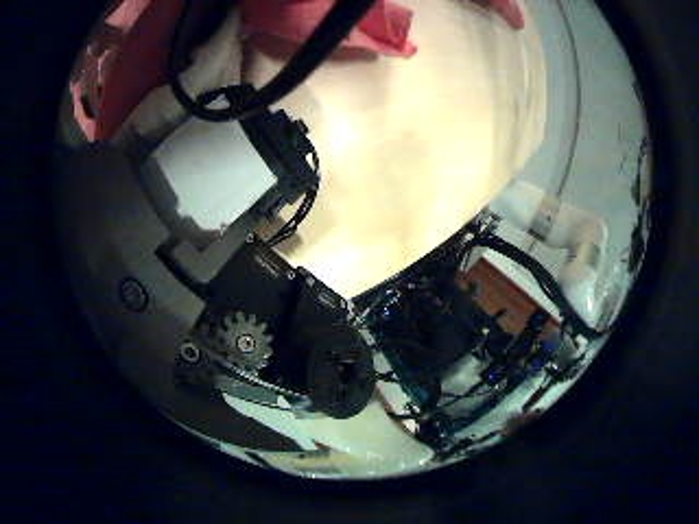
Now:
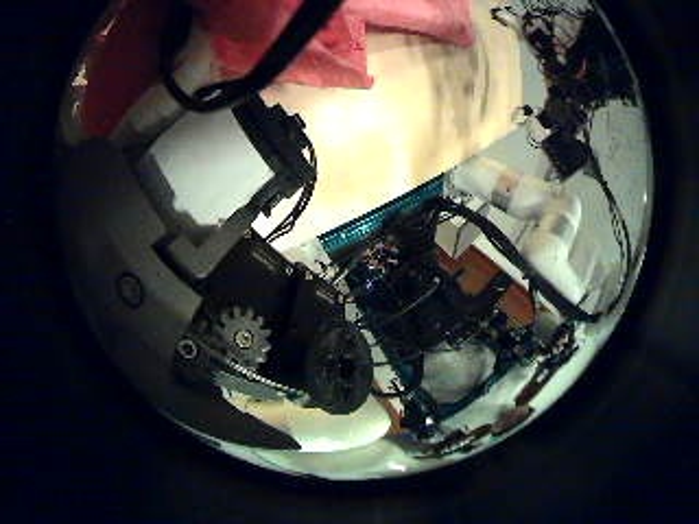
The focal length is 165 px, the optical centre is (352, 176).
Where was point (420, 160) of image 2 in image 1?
[474, 197]
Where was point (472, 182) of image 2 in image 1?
[510, 210]
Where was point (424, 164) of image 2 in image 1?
[476, 201]
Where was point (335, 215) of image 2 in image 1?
[375, 277]
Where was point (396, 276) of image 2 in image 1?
[414, 300]
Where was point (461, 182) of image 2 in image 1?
[498, 209]
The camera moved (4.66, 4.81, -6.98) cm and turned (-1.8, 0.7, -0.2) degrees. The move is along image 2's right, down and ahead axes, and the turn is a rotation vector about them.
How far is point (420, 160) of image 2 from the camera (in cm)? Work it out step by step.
In image 1: (474, 197)
Lens distortion: too large to triangulate
Depth by eye ≈ 25.7 cm
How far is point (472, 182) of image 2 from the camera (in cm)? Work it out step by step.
In image 1: (510, 210)
Lens distortion: too large to triangulate
Depth by eye ≈ 32.1 cm
